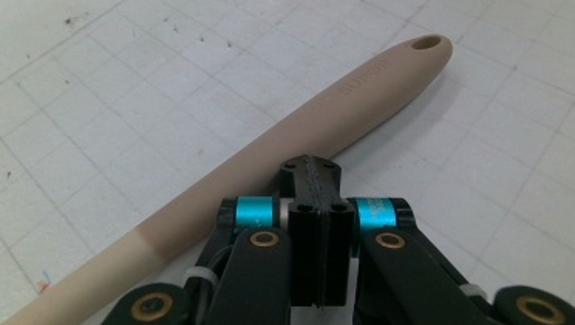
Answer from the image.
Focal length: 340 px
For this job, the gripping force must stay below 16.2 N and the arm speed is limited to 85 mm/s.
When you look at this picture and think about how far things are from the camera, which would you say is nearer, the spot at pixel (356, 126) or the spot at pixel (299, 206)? spot at pixel (299, 206)
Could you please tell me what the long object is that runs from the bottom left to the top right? It is a beige utensil handle with a hole at its upper end.
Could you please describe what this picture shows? A black robot gripper with bright blue parts is next to a long beige utensil handle lying on a white surface marked with grid lines.
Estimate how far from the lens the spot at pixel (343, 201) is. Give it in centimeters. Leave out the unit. 7.6
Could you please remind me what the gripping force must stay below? The gripping force must stay below 16.2 N.
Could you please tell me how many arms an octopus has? An octopus has eight arms.
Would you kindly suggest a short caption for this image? Gripper beside a beige utensil handle
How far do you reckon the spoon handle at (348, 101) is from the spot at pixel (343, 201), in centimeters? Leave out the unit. 4.0
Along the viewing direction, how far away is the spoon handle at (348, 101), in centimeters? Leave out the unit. 10.4
